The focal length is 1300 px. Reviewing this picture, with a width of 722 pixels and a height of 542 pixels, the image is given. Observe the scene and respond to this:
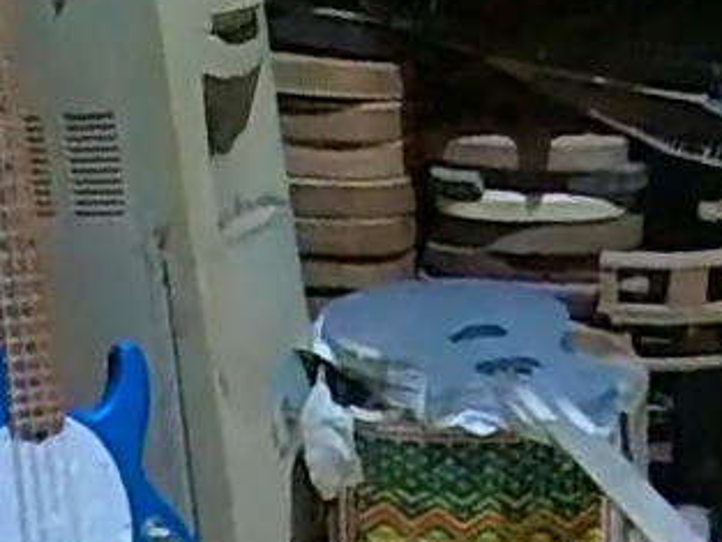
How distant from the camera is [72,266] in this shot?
4.760 feet

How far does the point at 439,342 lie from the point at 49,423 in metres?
0.530

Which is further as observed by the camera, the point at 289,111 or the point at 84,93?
the point at 289,111

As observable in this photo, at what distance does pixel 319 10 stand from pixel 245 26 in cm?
31.8

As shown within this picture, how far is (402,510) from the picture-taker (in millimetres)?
1571

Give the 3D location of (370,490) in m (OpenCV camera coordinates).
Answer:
(0.010, 0.259, 1.563)

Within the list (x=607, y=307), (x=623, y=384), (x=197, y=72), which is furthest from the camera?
(x=607, y=307)

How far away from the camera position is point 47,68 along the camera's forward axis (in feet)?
4.461

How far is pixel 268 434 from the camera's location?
1.575 meters

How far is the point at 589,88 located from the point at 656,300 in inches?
11.66

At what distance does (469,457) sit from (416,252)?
42.2 cm

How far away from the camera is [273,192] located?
5.586ft

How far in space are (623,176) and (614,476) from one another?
59.3cm

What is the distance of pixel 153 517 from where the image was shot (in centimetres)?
141.7

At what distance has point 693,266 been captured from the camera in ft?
5.765

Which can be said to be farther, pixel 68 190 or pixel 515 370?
pixel 515 370

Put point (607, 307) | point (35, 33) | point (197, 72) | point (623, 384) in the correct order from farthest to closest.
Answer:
point (607, 307) > point (623, 384) > point (197, 72) > point (35, 33)

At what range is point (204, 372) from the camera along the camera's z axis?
4.903 feet

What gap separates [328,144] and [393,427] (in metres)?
0.493

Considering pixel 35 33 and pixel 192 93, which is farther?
pixel 192 93

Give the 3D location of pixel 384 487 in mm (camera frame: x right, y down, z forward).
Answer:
(26, 255, 1561)

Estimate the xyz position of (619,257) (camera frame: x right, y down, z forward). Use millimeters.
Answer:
(348, -20, 1815)

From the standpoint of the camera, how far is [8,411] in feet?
4.385
